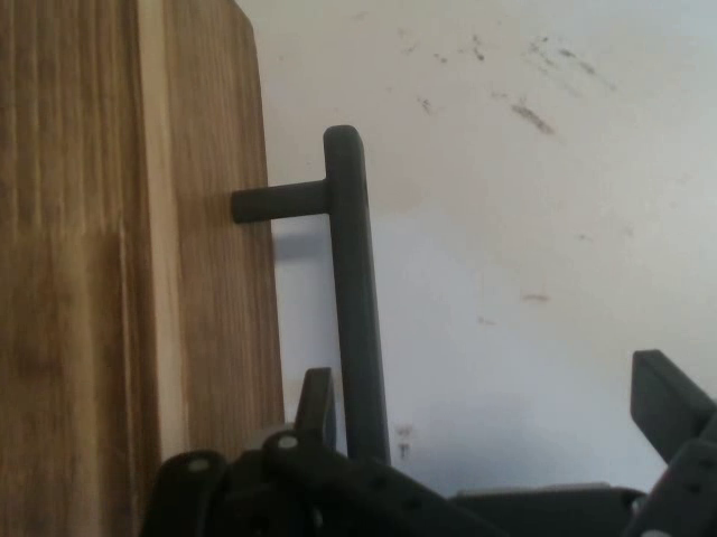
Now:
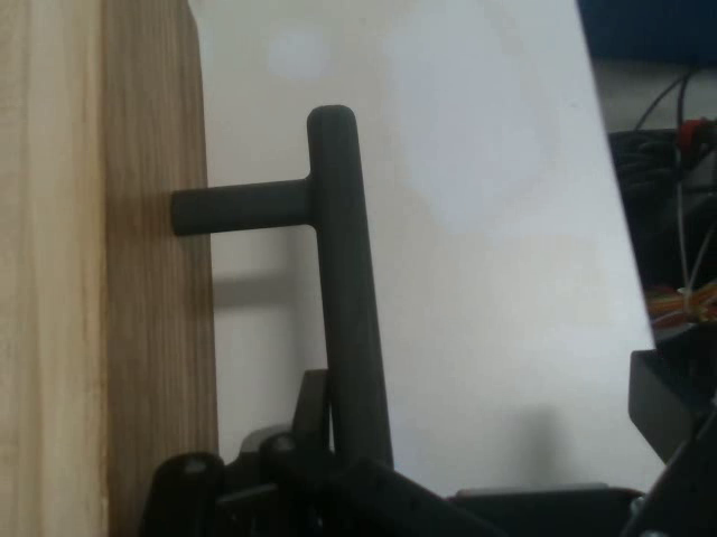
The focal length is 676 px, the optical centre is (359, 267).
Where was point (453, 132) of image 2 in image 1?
out of view
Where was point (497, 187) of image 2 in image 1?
out of view
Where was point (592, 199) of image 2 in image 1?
out of view
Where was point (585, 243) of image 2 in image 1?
out of view
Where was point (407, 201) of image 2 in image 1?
out of view
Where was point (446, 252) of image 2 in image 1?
out of view
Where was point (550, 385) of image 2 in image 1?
out of view
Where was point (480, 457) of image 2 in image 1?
out of view
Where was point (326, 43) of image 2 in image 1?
out of view
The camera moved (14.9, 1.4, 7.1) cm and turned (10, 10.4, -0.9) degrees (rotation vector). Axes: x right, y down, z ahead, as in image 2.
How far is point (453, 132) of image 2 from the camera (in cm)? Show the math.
Same point in image 1: out of view, so can't triangulate
Depth ≈ 28.4 cm
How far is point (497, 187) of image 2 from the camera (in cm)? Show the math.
Same point in image 1: out of view, so can't triangulate
Depth ≈ 27.7 cm
